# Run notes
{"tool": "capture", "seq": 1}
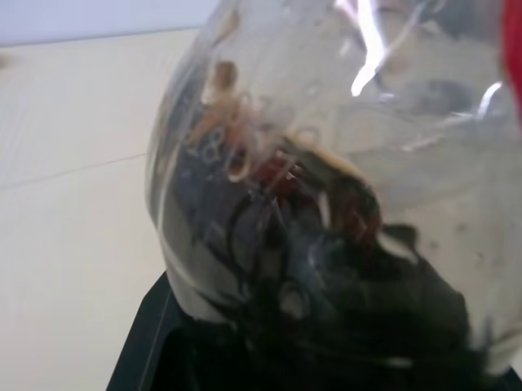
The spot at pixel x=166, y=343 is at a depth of 6.4 centimeters.
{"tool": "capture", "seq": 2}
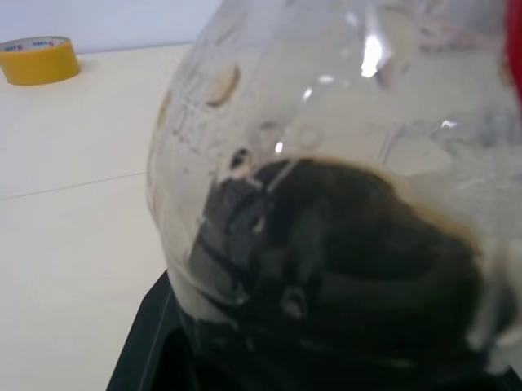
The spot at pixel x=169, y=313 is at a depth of 6.6 centimeters.
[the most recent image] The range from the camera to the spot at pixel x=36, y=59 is 40.7 centimeters.
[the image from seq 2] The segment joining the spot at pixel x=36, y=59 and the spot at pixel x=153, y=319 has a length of 48.0 centimeters.
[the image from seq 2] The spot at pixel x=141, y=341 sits 6.2 centimeters from the camera.
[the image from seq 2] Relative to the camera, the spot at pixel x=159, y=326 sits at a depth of 6.2 centimeters.
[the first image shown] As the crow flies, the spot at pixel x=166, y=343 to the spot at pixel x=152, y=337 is 0.4 centimeters.
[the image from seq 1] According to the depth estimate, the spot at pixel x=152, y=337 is 6.2 centimeters from the camera.
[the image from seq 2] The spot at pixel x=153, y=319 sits 6.4 centimeters from the camera.
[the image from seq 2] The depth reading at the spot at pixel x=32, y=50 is 40.4 centimeters.
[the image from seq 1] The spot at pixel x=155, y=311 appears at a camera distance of 6.8 centimeters.
